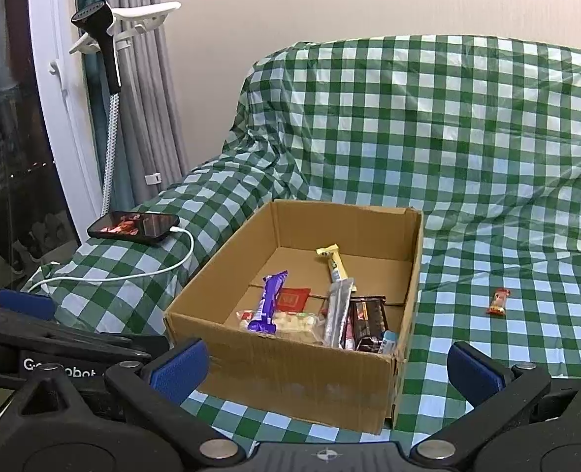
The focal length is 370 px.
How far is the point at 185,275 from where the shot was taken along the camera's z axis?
55.6cm

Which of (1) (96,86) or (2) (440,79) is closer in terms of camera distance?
(2) (440,79)

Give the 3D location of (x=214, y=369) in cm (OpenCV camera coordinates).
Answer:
(-9.5, 16.2, 42.4)

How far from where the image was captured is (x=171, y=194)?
26.89 inches

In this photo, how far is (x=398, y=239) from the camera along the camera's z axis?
62.3cm

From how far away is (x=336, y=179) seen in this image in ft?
2.80

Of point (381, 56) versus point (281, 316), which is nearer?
point (281, 316)

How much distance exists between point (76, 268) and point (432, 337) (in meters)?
0.53

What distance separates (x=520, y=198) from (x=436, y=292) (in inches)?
11.62

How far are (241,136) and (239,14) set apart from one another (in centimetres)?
38.9

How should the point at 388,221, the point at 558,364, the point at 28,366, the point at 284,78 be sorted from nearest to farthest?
the point at 28,366
the point at 558,364
the point at 388,221
the point at 284,78

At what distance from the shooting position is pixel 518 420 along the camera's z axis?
0.200ft

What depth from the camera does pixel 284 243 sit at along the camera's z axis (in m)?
0.72

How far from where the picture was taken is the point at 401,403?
40.5 centimetres

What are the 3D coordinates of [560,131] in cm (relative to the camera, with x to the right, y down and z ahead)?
(57.6, -23.9, 62.0)

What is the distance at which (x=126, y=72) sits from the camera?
0.84 metres

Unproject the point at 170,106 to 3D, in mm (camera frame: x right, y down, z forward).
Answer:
(-417, -443, 1159)

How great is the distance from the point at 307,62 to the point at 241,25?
0.33 meters

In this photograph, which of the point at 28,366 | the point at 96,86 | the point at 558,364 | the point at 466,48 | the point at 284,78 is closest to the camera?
the point at 28,366

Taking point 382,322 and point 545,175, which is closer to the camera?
point 382,322

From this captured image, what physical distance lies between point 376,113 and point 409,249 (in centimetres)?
34.3

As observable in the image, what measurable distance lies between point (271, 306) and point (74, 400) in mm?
430

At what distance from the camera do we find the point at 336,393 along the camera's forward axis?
1.203 ft
